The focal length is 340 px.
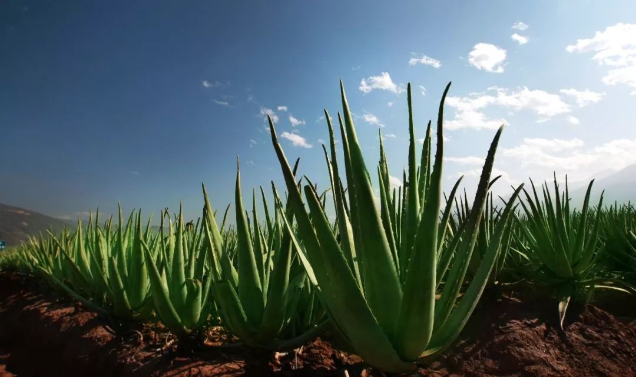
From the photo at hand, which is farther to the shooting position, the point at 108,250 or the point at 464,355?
the point at 108,250

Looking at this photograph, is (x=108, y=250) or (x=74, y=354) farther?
(x=108, y=250)

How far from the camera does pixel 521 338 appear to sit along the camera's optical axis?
6.14 feet

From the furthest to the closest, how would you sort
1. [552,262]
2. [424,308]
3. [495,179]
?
[552,262] → [495,179] → [424,308]

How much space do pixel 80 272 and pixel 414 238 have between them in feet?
7.77

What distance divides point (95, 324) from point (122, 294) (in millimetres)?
824

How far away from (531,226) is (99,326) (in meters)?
3.42

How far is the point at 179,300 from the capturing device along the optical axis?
59.7 inches

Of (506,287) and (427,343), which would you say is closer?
(427,343)

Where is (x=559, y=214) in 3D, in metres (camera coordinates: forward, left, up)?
(2.45, -1.73, -0.18)

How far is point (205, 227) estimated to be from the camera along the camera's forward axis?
1238mm

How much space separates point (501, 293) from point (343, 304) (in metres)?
2.12

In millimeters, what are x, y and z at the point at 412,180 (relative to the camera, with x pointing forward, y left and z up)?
(941, -259, 23)

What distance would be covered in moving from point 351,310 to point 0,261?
8.80 metres

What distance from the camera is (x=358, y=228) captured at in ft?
2.72

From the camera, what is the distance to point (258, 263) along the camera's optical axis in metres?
1.29

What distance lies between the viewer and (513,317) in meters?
2.13

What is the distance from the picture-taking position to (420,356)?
2.69 ft

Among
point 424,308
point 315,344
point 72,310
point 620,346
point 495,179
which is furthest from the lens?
point 72,310

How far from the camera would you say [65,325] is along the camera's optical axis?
272 cm

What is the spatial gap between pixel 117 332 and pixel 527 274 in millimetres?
2898

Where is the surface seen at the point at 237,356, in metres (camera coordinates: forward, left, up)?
(1.46, 0.34, -0.71)

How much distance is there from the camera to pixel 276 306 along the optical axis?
1.09 m
